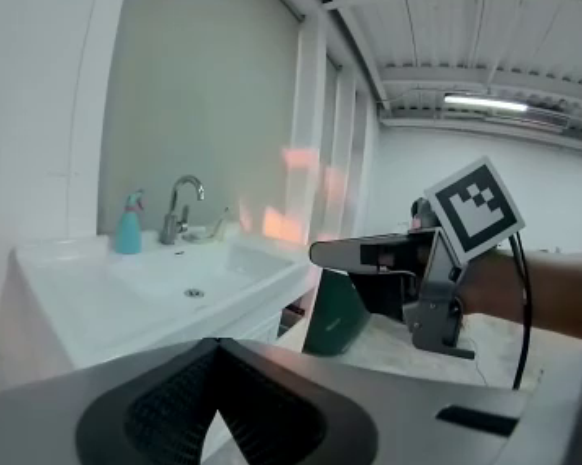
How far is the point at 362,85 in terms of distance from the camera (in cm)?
345.9

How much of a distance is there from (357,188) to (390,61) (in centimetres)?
198.2

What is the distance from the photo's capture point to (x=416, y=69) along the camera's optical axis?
3.302m

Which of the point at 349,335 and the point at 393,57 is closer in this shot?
the point at 349,335

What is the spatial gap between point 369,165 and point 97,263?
14.757 feet

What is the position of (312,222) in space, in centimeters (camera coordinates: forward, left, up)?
(264.3, -22.3, 10.1)

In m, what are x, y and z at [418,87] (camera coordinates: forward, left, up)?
(3.832, -2.300, 2.369)

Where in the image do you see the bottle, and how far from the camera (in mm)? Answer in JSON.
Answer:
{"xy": [129, 224], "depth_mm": 618}

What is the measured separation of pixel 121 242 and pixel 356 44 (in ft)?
11.688

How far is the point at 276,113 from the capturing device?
1736 millimetres

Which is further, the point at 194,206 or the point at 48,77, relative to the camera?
the point at 194,206

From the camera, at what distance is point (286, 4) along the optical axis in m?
1.627

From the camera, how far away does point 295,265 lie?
0.863m

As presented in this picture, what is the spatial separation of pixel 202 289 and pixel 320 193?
6.954 feet

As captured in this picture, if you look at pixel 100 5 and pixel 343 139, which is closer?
pixel 100 5

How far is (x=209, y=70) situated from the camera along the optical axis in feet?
3.494

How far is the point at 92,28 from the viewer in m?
0.418

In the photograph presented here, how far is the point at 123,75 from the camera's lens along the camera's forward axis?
66.7cm
